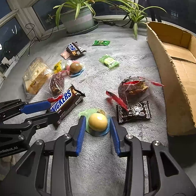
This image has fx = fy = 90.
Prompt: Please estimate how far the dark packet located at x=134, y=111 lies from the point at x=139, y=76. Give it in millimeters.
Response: Roughly 74 millimeters.

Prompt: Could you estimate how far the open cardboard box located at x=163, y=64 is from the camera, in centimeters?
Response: I'd say 11.2 centimeters.

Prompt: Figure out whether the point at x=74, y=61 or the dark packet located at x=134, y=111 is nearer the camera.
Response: It looks like the dark packet located at x=134, y=111 is nearer.

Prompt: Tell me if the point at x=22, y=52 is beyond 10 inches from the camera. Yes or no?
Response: yes

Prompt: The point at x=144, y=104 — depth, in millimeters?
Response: 128 millimeters, roughly.

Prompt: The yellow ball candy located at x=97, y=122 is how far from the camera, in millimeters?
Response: Maybe 118 millimeters.

